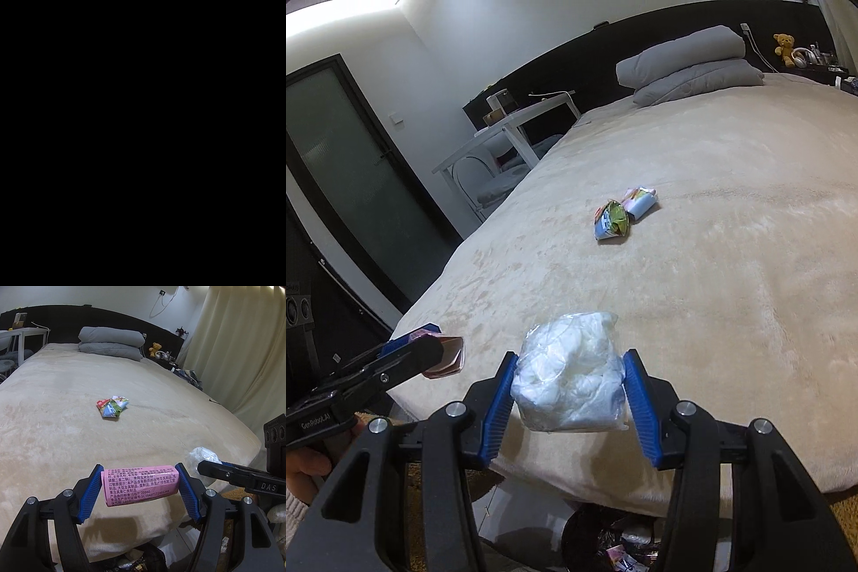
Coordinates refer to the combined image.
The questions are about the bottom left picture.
Operator: With the pink wrapper at pixel (x=140, y=486) as zero, what's the depth of the surface at (x=191, y=391)?
(a) 0.875 metres (b) 1.311 metres (c) 0.389 metres (d) 0.584 metres
Robot: (a)
Operator: Which one's further back, the bed at pixel (x=51, y=422) or the surface at (x=173, y=360)?
(a) the surface at (x=173, y=360) (b) the bed at pixel (x=51, y=422)
Robot: (a)
Operator: Report the depth value at the surface at (x=164, y=340).
(a) 8.060 metres (b) 1.940 metres (c) 0.952 metres (d) 3.954 metres
Robot: (b)
Operator: Relative to the surface at (x=97, y=506), how far back does the surface at (x=118, y=327) sit?
(a) 1.346 metres (b) 0.900 metres
Robot: (a)
Operator: The surface at (x=41, y=342) or the surface at (x=233, y=473), farther from camera?
(a) the surface at (x=233, y=473) (b) the surface at (x=41, y=342)
Robot: (b)
Operator: Estimate the distance that separates the bed at pixel (x=51, y=422) and the pink wrapper at pixel (x=140, y=486).
(a) 0.105 metres (b) 0.165 metres (c) 0.258 metres
Robot: (c)
